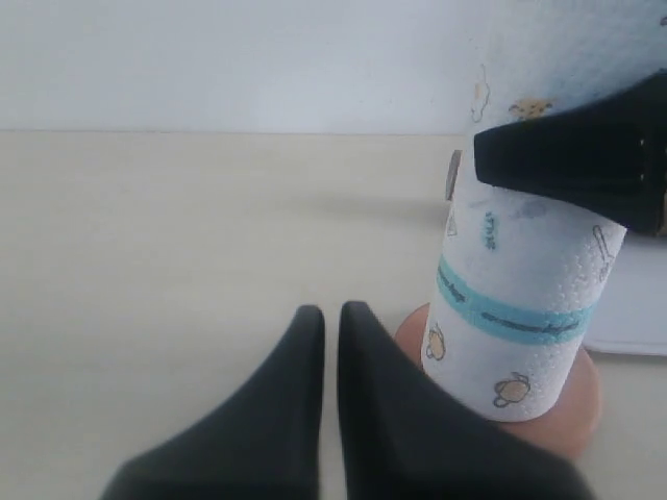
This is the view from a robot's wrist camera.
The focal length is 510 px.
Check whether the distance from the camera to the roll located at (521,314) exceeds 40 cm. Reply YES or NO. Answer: NO
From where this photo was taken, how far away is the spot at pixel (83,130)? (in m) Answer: 0.672 m
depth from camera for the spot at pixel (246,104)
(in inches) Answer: 25.7 in
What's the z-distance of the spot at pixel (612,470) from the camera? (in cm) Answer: 28.4 cm
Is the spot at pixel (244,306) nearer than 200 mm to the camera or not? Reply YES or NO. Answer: NO
